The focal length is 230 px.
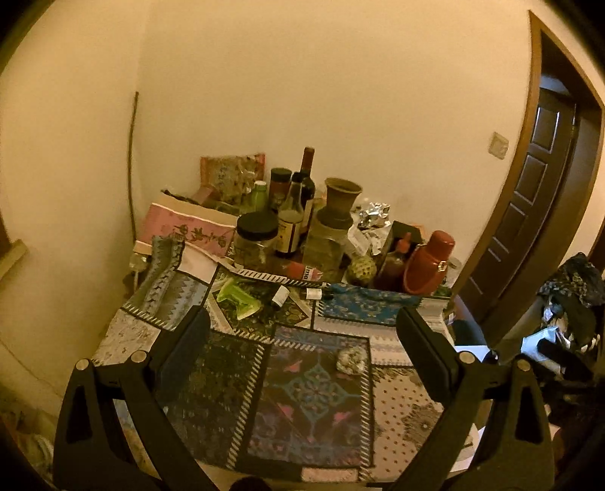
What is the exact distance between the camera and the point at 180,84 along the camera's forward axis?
1.776ft

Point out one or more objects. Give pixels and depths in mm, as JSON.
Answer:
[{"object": "small white-capped vial", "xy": [280, 295], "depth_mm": 475}, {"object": "red flask", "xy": [431, 261], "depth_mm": 468}, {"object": "small tube", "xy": [314, 293], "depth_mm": 511}, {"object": "pink box", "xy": [189, 227], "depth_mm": 512}, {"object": "crumpled foil ball", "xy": [352, 360], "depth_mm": 389}, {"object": "clay vase", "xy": [340, 200], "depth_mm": 464}]

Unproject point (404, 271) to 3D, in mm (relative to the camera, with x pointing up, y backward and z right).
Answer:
(-68, -524, 244)

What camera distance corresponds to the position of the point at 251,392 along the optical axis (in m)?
0.309

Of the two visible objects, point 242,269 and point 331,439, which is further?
point 242,269

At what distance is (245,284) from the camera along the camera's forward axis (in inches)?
19.53

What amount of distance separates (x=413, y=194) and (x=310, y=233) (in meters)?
0.430

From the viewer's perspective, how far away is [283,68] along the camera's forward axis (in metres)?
0.524

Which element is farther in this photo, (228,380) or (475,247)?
(475,247)

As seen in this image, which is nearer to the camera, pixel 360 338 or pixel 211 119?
pixel 360 338

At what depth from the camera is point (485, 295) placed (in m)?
1.366

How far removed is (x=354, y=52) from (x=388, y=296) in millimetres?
671

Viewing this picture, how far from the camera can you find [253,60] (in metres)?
0.510

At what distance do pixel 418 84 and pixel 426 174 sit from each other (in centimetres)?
30.1

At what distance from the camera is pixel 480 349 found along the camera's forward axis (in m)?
1.161

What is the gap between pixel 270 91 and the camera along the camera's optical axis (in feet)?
1.850

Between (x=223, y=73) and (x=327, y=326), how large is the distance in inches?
29.44

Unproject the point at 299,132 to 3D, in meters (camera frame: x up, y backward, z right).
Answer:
(0.328, -0.632, -0.012)
